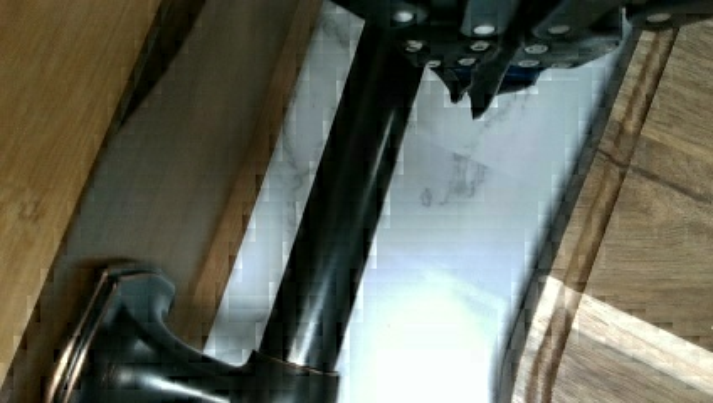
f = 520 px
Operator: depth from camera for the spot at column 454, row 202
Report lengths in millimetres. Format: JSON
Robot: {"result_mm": 221}
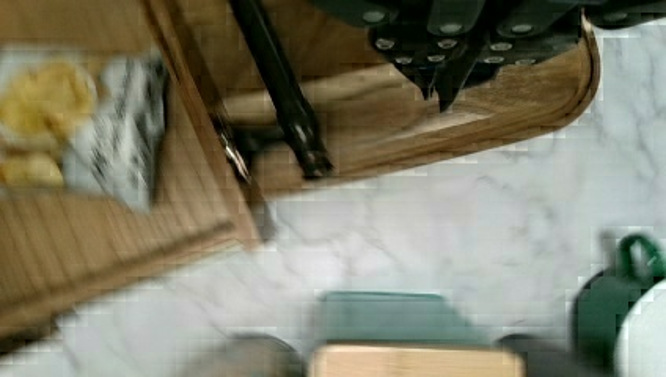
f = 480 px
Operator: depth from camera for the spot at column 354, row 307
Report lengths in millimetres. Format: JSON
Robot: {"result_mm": 361}
